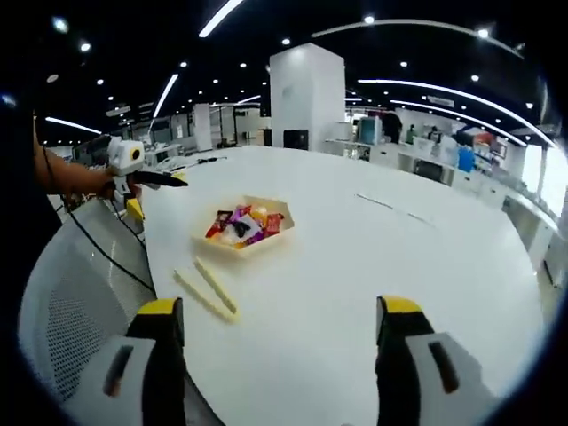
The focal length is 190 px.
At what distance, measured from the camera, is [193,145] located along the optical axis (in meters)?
5.586

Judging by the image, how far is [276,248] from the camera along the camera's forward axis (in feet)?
1.091

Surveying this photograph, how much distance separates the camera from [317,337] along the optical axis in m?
0.177

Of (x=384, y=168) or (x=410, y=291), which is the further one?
(x=384, y=168)

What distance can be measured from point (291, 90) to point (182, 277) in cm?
337.3

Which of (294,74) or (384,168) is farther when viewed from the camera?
(294,74)

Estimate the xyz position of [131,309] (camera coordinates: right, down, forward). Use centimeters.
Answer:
(-20.5, 12.6, 17.3)

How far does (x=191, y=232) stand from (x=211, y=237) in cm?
8.1

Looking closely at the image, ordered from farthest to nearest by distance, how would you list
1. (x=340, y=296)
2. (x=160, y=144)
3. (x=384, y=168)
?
1. (x=160, y=144)
2. (x=384, y=168)
3. (x=340, y=296)

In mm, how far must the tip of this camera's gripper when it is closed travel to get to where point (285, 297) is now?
118

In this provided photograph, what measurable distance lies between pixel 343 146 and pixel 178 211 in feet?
11.125

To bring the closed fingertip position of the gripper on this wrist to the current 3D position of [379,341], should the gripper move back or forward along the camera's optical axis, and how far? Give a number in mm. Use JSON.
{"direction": "back", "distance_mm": 56}

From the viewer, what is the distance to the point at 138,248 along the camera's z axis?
1.042ft

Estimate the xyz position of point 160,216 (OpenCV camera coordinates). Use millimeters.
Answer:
(-342, -3, 454)

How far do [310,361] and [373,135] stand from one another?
2.583 metres

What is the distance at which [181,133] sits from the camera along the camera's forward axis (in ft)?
17.744

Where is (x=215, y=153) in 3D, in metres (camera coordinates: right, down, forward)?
(-0.582, -0.574, 1.531)

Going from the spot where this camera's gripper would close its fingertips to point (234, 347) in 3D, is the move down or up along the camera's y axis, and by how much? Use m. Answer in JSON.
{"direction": "down", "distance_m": 0.088}

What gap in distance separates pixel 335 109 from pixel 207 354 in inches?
142.79

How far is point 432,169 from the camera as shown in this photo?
7.112 feet

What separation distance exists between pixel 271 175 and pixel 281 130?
2822mm

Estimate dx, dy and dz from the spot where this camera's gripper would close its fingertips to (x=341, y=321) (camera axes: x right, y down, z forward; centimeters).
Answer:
(6.3, 7.0, 6.5)

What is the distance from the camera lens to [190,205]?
517 mm

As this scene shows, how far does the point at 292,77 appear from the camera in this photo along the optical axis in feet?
8.387

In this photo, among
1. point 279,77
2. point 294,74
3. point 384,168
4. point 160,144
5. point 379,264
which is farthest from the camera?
point 160,144

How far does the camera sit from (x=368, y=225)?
0.389m
